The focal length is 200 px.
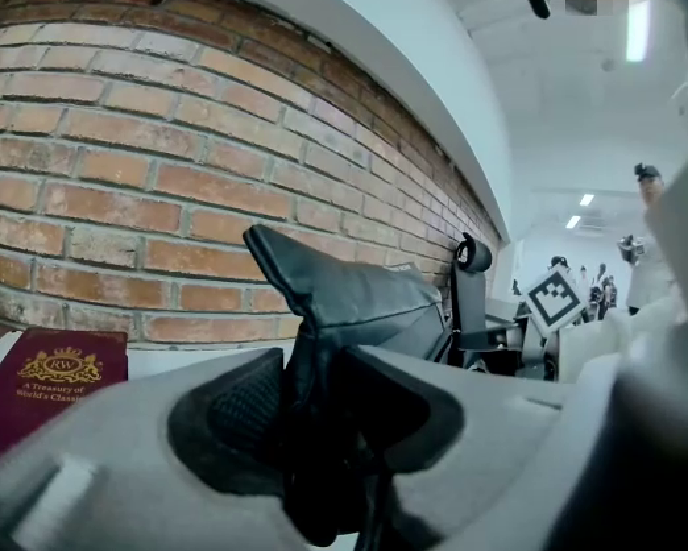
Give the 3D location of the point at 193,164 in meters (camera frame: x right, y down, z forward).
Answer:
(-0.222, -0.164, 0.217)

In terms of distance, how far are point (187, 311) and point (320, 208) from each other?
31.1cm

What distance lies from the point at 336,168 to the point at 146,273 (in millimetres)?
406

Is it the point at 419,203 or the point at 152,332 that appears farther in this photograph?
the point at 419,203

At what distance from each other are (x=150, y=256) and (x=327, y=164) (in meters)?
0.366

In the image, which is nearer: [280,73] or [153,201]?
[153,201]

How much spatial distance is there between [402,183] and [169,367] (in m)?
0.715

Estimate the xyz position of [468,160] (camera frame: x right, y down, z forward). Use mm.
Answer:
(525, -453, 683)

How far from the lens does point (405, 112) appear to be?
517mm

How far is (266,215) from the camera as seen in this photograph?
0.317m

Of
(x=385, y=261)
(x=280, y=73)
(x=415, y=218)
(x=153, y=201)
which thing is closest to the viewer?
(x=153, y=201)

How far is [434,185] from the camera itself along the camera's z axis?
0.705 meters

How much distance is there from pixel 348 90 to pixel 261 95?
236 millimetres

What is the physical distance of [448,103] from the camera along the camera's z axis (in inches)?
17.23

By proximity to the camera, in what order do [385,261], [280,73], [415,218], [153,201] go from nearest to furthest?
[153,201], [280,73], [385,261], [415,218]

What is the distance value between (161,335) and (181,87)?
1.318ft

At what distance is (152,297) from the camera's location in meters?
0.218

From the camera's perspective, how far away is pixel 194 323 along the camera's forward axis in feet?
0.887

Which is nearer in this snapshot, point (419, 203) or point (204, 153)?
point (204, 153)

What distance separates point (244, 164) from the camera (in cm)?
27.0

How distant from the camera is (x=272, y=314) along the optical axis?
365 millimetres

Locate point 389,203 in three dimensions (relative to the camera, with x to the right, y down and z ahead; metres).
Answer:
(0.131, -0.199, 0.536)

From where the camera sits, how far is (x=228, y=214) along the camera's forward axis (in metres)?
0.273
